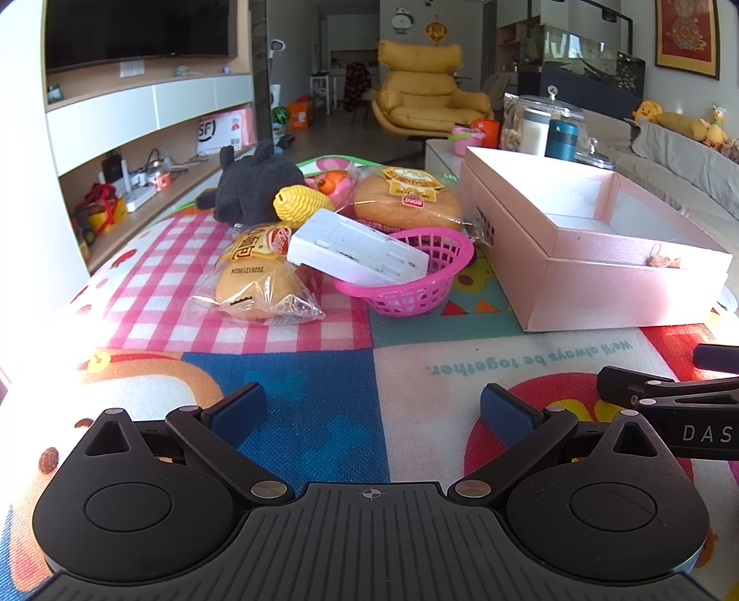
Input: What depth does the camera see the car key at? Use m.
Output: No car key visible
Input: Estimate the distance between the camera and the white plastic block. Use m.
Output: About 0.187 m
Input: What's the z-distance of the yellow corn toy from the camera? Use m.
Output: About 0.219 m
